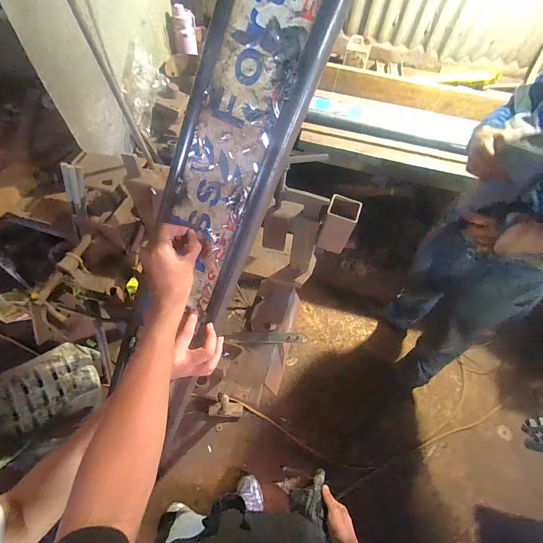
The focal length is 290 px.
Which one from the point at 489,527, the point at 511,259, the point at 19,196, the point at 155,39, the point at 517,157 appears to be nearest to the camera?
the point at 517,157

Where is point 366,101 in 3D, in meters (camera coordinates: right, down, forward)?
(0.372, -0.663, 1.129)

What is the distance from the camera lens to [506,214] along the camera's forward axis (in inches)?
23.73

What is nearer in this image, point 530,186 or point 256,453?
point 530,186

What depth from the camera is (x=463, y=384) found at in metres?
1.457

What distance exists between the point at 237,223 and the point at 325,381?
1164 mm

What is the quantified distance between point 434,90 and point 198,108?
1.345 meters

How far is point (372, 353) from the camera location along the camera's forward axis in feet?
5.250

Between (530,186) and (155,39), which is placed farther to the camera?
(155,39)

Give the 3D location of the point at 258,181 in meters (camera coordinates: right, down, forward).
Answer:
(-0.017, -0.123, 0.392)

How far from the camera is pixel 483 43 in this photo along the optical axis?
1.310 meters

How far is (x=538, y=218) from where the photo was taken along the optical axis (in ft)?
1.931

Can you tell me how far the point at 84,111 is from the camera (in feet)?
2.507

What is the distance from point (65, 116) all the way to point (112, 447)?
789 mm

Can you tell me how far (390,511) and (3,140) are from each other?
194.0cm

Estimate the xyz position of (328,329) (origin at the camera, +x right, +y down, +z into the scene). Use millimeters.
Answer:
(309, 315, 1572)

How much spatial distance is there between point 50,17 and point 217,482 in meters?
1.529

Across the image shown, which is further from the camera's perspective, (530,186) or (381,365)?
(381,365)

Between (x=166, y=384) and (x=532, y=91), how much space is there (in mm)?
1008

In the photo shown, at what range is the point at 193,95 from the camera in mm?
377

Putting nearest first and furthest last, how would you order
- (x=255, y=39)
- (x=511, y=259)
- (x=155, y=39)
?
(x=255, y=39) → (x=511, y=259) → (x=155, y=39)

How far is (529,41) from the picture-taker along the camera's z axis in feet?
4.169

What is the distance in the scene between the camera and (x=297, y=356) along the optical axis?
4.784 feet
